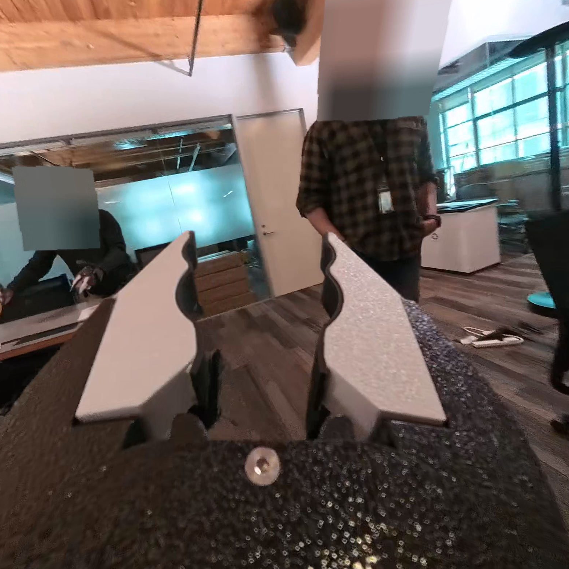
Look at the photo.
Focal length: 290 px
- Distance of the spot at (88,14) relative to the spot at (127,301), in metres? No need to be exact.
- around 4.09 m
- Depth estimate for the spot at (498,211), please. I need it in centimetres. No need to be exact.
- around 421 cm
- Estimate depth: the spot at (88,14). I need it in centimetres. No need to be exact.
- around 252 cm
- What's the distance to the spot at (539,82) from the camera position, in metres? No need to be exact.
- around 3.84 m
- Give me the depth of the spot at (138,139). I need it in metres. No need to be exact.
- around 3.14 m
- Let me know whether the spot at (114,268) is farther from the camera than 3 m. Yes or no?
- no
